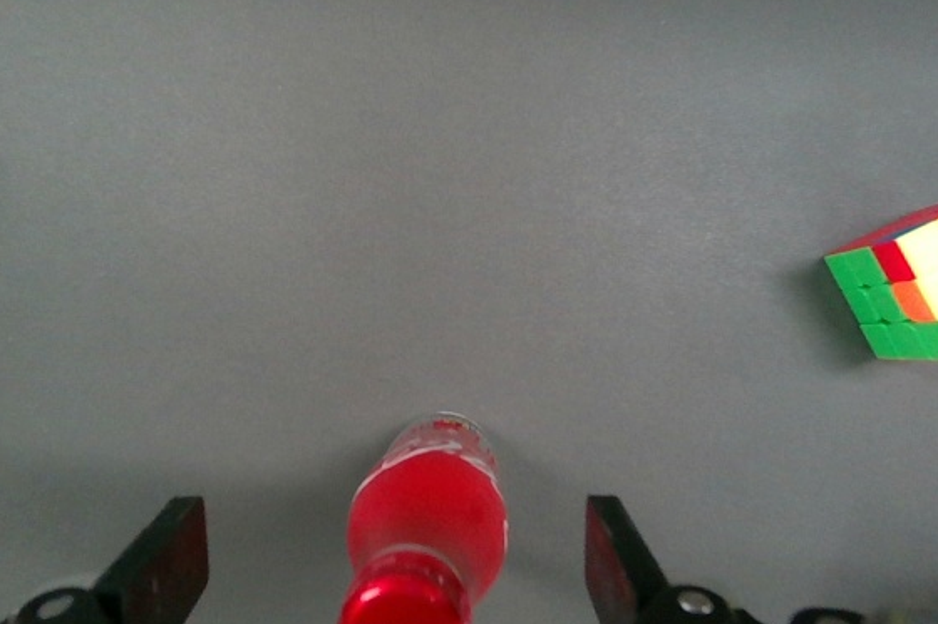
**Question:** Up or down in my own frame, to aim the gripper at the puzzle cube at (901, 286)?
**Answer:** In the gripper frame, the vertical direction toward the puzzle cube at (901, 286) is up.

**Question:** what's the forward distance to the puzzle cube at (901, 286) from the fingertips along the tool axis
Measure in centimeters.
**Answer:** Around 12.4cm to go.

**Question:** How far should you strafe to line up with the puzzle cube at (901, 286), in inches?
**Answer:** About 8.3in right, I think.

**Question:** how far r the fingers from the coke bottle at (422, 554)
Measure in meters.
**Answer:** The fingertips are 0.013m from the coke bottle at (422, 554).

